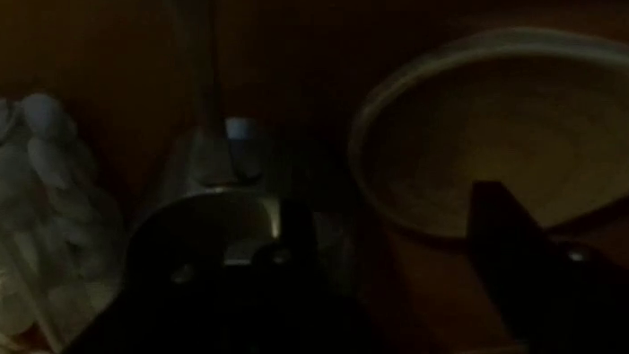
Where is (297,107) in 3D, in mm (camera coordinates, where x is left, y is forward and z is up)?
(5, 174, 19)

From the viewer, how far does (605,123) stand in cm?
16.1

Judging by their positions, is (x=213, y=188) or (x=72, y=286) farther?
(x=72, y=286)

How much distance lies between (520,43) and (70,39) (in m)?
0.112

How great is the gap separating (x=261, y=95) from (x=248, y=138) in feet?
0.056

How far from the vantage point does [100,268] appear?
178mm

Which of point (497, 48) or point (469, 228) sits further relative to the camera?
point (469, 228)

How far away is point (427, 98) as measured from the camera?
160 mm

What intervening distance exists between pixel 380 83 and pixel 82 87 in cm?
8.0

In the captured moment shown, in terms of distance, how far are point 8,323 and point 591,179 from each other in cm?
15.3

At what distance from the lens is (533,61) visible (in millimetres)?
155

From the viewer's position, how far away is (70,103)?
178 mm

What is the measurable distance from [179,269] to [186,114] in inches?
2.70

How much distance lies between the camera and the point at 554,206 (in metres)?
0.174

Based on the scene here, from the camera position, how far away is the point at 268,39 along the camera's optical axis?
0.537ft

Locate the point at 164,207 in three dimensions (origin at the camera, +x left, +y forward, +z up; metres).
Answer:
(0.033, 0.145, -0.007)

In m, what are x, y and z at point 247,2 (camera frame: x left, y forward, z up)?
(0.017, 0.159, 0.043)

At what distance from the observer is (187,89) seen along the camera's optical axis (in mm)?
173

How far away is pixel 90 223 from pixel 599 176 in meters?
0.131

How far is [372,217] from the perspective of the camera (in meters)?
0.192

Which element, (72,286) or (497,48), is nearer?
(497,48)
